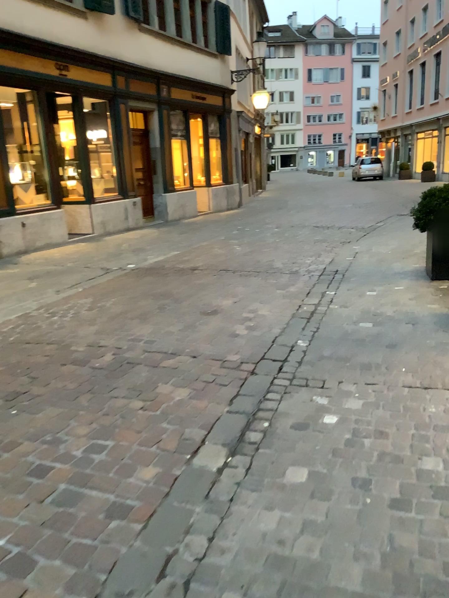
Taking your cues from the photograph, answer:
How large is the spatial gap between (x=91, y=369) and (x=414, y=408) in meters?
1.96

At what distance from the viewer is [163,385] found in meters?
3.00

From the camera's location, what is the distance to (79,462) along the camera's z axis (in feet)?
7.34

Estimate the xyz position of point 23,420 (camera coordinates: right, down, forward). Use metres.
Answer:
(-1.05, 0.67, 2.61)

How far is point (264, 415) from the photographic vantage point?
263 cm

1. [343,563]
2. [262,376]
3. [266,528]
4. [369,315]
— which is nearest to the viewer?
[343,563]

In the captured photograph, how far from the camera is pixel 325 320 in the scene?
4152 mm

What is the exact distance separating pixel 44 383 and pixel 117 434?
0.84m

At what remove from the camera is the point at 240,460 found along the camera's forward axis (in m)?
2.24

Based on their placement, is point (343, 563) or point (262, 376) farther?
point (262, 376)

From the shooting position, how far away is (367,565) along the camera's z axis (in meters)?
1.63

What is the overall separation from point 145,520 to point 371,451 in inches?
41.1

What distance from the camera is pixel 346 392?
284 cm

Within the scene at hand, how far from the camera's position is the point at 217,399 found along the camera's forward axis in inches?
111

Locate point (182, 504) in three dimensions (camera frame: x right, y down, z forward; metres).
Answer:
(-0.16, 0.84, 1.97)

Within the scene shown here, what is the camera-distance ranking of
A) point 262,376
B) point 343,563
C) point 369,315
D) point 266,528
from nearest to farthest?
point 343,563 → point 266,528 → point 262,376 → point 369,315

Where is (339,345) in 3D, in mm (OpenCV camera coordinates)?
(830, 383, 3576)

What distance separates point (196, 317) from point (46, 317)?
4.46ft

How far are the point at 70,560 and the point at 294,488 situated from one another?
89 cm

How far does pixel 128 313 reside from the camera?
4.41 meters

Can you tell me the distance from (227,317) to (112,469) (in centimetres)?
217

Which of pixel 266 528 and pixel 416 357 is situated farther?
pixel 416 357
